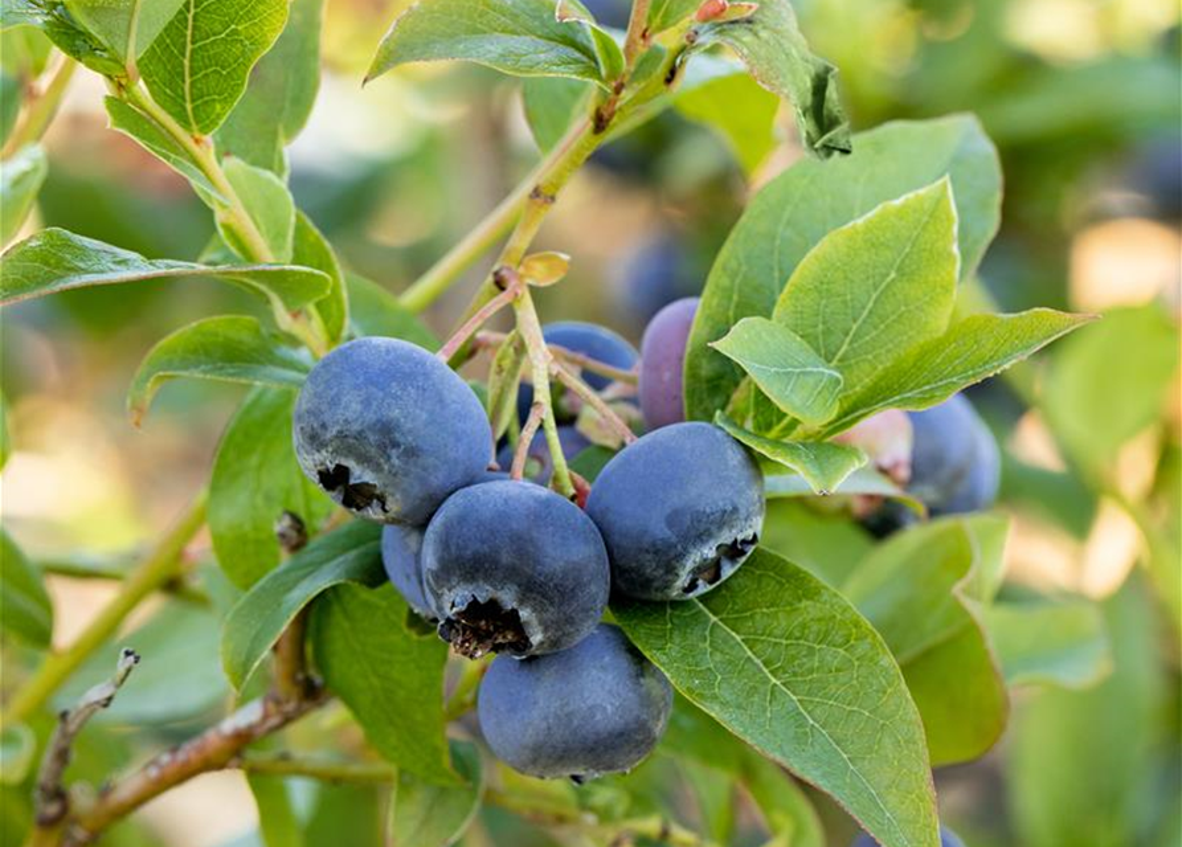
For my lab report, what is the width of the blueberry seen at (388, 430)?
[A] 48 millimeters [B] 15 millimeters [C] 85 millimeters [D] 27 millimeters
B

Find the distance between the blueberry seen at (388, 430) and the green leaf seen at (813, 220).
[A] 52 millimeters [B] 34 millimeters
A

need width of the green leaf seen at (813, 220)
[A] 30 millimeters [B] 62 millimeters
A

